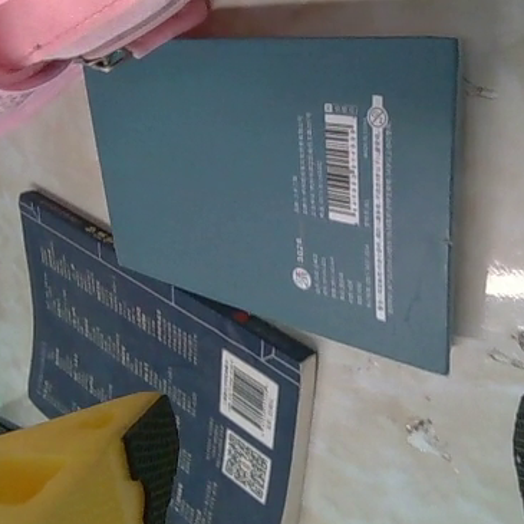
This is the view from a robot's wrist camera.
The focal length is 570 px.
Which fits the blank to make this false, closer to or farther from: 'the dark blue book at pixel 158,375 is ___ the camera than the teal book at pixel 287,203'? Closer to
If depth keying removed only the more distant of the dark blue book at pixel 158,375 and the teal book at pixel 287,203, would the teal book at pixel 287,203 stay in the picture? Yes
To swap the places of the dark blue book at pixel 158,375 and the teal book at pixel 287,203, which way in the image must the dark blue book at pixel 158,375 move, left or right? Right
If the arm must approach the dark blue book at pixel 158,375 from the side without crossing over the teal book at pixel 287,203 in the image, should it come from the right or left? Left
